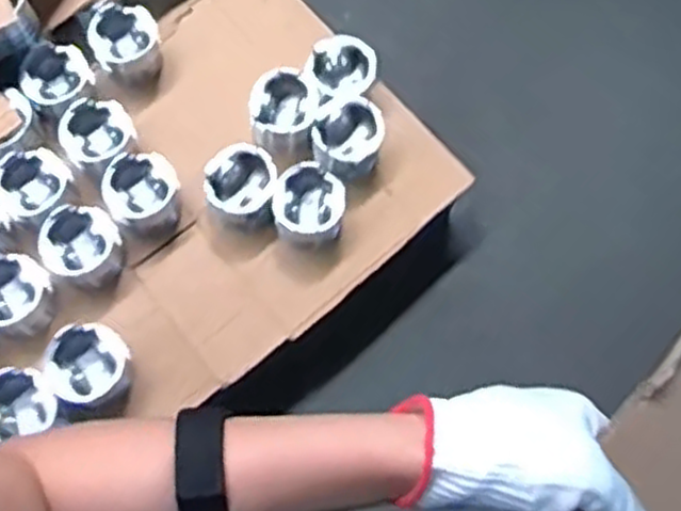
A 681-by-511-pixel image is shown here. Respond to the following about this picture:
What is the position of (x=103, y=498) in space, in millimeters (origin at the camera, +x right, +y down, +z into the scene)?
(-105, 106, 372)

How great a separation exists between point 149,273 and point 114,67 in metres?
0.38

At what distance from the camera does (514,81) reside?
1679mm

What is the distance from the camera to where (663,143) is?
156.8cm

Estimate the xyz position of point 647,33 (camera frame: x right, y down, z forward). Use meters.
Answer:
(0.652, -0.474, 1.738)

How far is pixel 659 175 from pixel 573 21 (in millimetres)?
444

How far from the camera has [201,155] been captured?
1420 mm

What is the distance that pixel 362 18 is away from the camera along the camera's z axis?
1761 millimetres

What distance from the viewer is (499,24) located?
1755 millimetres

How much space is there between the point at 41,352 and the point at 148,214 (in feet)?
0.88

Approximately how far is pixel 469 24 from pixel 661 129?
0.46m

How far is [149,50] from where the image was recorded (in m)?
1.39

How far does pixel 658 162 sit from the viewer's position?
1533mm

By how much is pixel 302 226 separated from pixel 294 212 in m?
0.03

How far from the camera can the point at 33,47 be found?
4.411 ft

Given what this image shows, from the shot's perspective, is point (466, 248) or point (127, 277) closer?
point (127, 277)

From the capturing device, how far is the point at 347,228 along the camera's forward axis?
4.560ft

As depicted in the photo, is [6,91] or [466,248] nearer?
[6,91]

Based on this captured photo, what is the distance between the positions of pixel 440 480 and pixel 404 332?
1.14 metres

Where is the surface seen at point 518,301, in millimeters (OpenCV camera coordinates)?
(307, 76, 1458)
